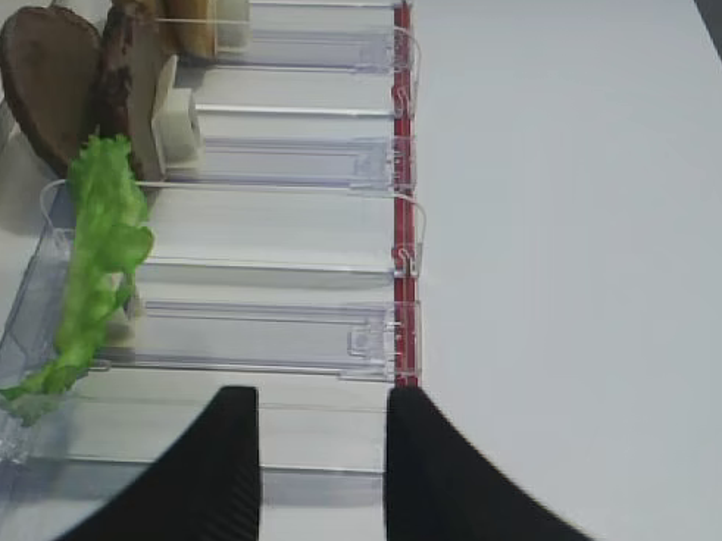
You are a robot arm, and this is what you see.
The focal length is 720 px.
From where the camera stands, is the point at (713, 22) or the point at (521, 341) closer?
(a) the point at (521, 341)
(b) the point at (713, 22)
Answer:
a
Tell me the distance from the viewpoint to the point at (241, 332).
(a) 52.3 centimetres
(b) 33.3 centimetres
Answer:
b
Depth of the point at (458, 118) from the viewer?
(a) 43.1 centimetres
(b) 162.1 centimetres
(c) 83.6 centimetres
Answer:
a
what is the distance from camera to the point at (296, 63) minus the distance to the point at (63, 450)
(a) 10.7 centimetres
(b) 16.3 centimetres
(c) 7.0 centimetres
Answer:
b
